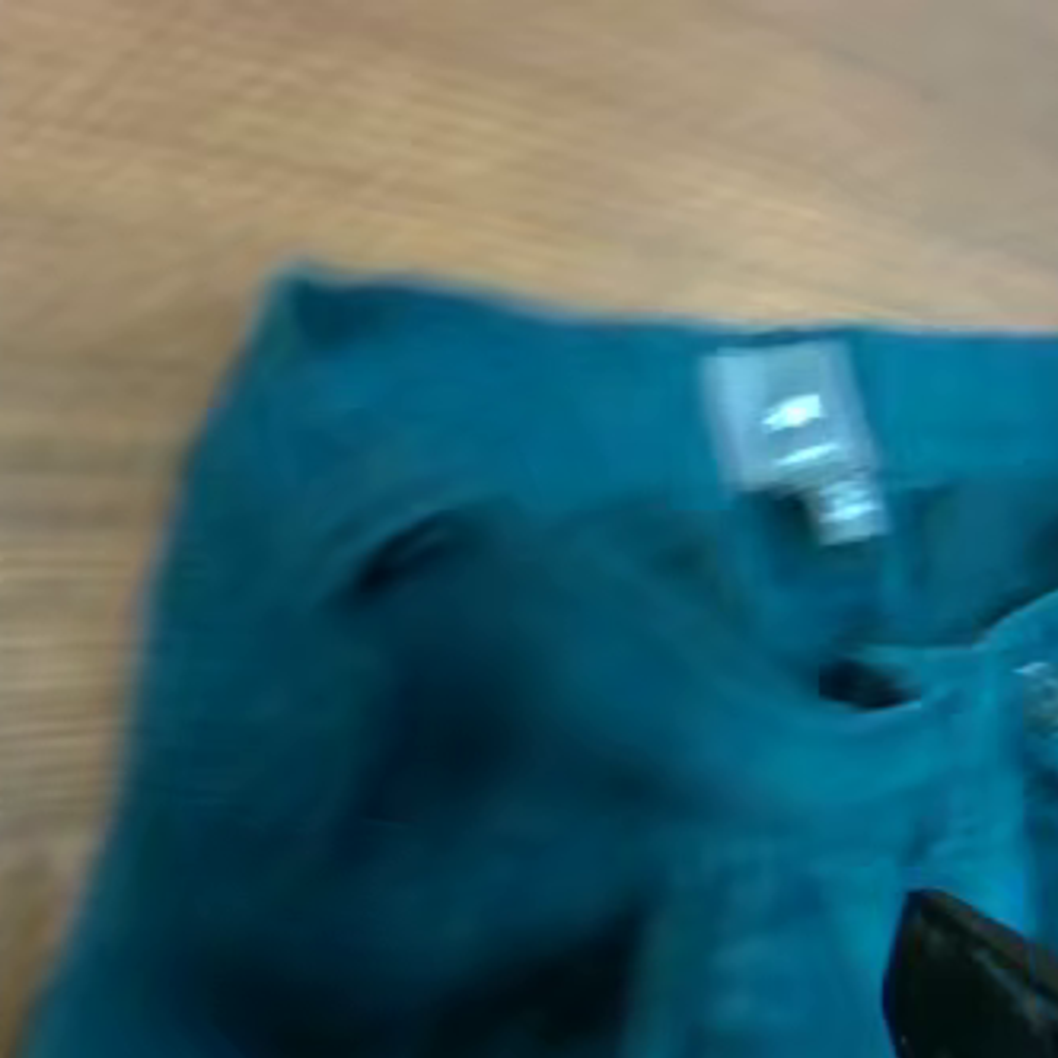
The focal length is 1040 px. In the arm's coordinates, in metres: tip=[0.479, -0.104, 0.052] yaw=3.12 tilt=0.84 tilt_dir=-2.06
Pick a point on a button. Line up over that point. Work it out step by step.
Button: pixel (1053, 686)
Spot straight below the gripper: (209, 912)
Offset right in the image ≈ 0.201 m
Offset up in the image ≈ 0.048 m
Image right, in the arm's axes = (cos(yaw), sin(yaw)) = (cos(3.12), sin(3.12)) = (-1.000, 0.022)
Image up, in the arm's axes = (-sin(yaw), cos(yaw)) = (-0.022, -1.000)
Move = offset right · image right + offset up · image up = 0.201 · (-1.000, 0.022) + 0.048 · (-0.022, -1.000) = (-0.202, -0.044) m
Target = tip + move = (0.479, -0.104) + (-0.202, -0.044) = (0.277, -0.148) m
Distance to move = √((-0.202)² + (-0.044)²) = 0.207 m
Lined up already (within 0.02 m)? 0.207 ≥ 0.02, so no
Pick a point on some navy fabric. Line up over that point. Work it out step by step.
Navy fabric: pixel (578, 737)
Spot straight below the gripper: (209, 912)
Offset right in the image ≈ 0.063 m
Offset up in the image ≈ 0.028 m
Image right, in the arm's axes = (cos(yaw), sin(yaw)) = (cos(3.12), sin(3.12)) = (-1.000, 0.022)
Image up, in the arm's axes = (-sin(yaw), cos(yaw)) = (-0.022, -1.000)
Move = offset right · image right + offset up · image up = 0.063 · (-1.000, 0.022) + 0.028 · (-0.022, -1.000) = (-0.064, -0.027) m
Target = tip + move = (0.479, -0.104) + (-0.064, -0.027) = (0.415, -0.131) m
Distance to move = √((-0.064)² + (-0.027)²) = 0.069 m
Lined up already (within 0.02 m)? 0.069 ≥ 0.02, so no
